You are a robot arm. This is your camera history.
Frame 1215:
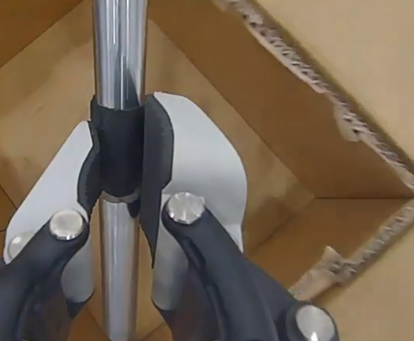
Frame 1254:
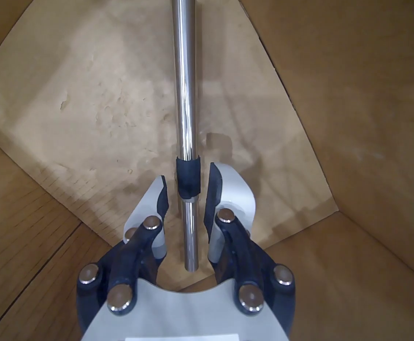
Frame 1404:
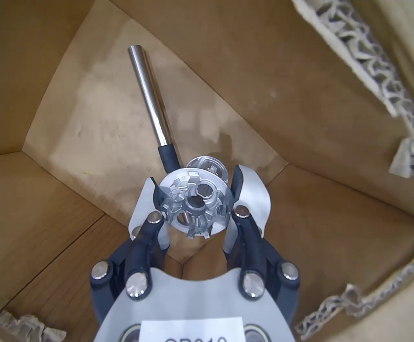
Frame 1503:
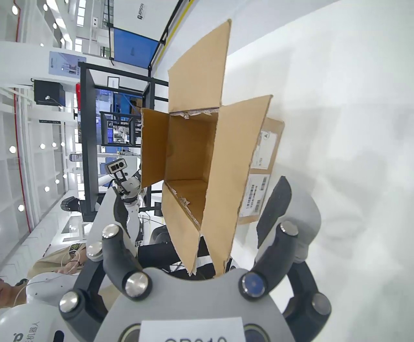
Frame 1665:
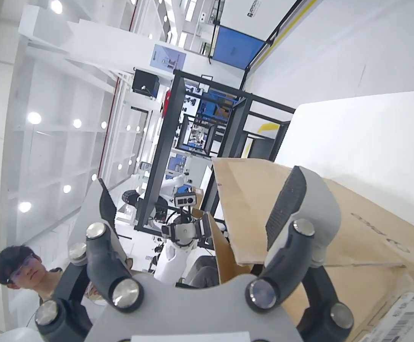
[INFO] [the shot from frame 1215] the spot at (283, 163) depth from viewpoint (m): 0.356
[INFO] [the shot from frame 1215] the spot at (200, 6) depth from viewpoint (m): 0.237
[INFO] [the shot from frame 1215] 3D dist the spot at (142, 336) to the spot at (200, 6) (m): 0.272
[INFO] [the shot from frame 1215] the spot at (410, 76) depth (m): 0.206
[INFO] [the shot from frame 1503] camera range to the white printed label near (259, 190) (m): 0.350
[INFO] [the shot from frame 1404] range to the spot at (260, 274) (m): 0.062
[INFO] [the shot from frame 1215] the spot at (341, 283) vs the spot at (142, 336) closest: spot at (341, 283)
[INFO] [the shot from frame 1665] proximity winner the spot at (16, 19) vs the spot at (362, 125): spot at (362, 125)
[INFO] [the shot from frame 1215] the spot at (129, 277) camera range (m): 0.160
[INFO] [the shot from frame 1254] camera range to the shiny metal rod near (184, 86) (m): 0.109
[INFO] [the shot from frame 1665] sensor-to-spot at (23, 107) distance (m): 3.141
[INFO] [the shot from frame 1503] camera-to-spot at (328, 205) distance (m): 0.254
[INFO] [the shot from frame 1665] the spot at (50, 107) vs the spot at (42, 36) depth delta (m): 0.947
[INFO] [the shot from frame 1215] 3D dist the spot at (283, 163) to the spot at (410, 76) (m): 0.161
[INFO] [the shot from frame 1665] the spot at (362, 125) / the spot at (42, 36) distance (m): 4.385
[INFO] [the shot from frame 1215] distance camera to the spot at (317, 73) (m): 0.209
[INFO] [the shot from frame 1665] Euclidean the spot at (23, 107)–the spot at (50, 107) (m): 0.523
